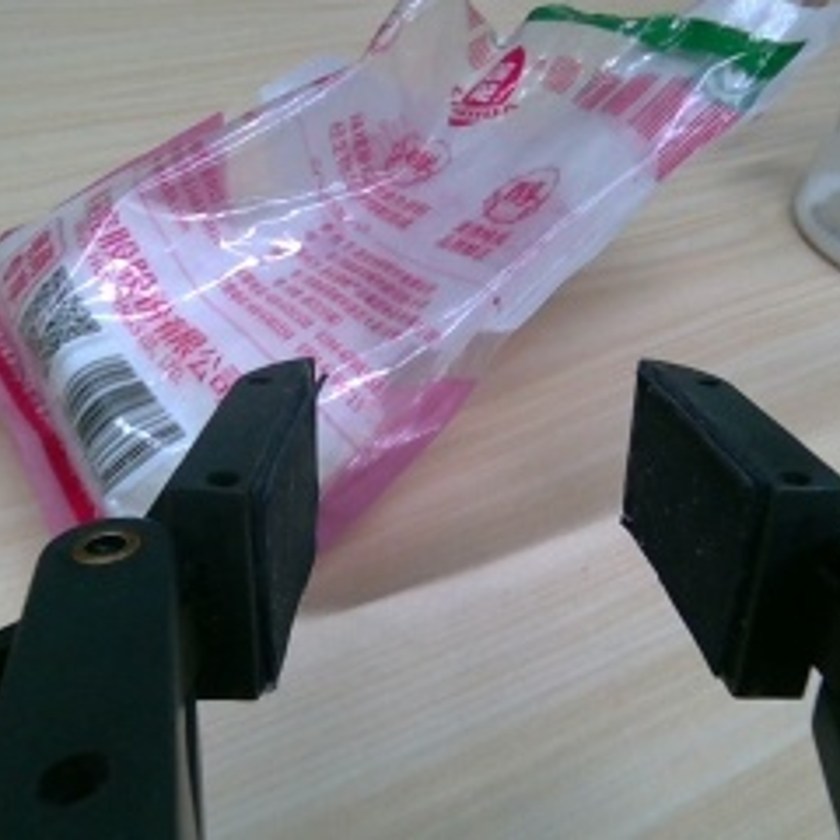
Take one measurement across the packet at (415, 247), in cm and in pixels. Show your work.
True size ≈ 20.0 cm
Opposite edges: (19, 439), (792, 67)
Size in pixels = √((792 - 19)² + (439 - 67)²) = 858 px
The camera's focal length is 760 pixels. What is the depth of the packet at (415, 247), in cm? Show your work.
Distance from the camera = focal length · true size / size in pixels = 760 · 20.0 / 858 = 17.7 cm
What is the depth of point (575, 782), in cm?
15.2
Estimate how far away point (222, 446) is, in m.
0.09
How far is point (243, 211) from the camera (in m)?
0.19
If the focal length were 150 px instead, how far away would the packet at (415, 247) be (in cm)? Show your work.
Distance from the camera = focal length · true size / size in pixels = 150 · 20.0 / 858 = 3.5 cm
